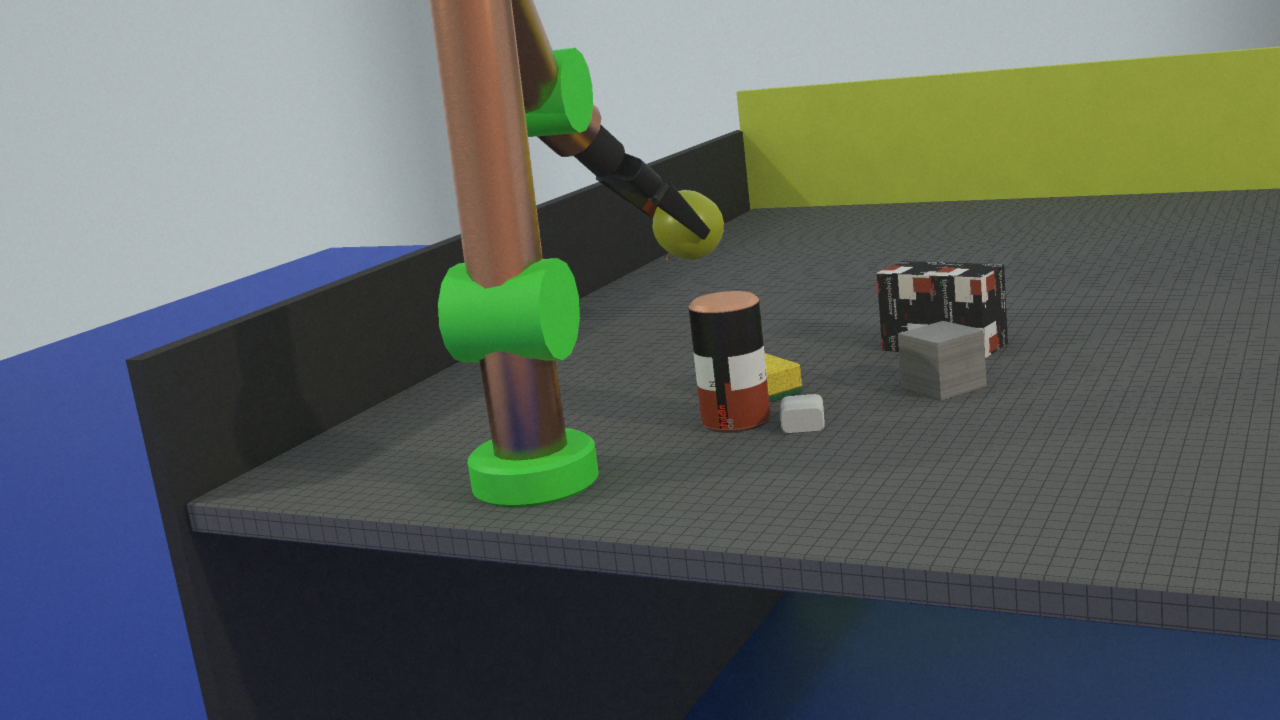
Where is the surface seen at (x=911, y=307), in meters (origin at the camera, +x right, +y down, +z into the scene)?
(0.287, -0.056, 1.429)

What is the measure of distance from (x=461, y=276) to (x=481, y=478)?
6.77 inches

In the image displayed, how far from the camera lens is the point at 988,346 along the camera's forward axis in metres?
1.40

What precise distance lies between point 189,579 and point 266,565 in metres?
0.10

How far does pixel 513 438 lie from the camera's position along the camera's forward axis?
1.15 m

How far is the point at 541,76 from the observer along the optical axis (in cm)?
129.2

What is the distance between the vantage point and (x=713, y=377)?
1249 mm

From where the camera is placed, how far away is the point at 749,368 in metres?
1.25

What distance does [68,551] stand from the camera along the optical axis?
3347mm

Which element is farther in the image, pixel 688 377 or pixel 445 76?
pixel 688 377

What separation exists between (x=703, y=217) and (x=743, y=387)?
362 mm

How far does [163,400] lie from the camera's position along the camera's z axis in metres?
1.24

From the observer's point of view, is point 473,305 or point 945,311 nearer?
point 473,305

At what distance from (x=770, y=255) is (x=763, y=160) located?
0.44 m

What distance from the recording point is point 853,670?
2.33 m

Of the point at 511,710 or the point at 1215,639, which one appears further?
the point at 1215,639

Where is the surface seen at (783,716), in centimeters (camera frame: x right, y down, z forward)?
(23.5, 58.3, 221.0)

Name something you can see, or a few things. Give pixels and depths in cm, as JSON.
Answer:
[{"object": "charger", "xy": [802, 414], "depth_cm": 123.3}, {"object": "block", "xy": [942, 360], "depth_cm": 127.1}]
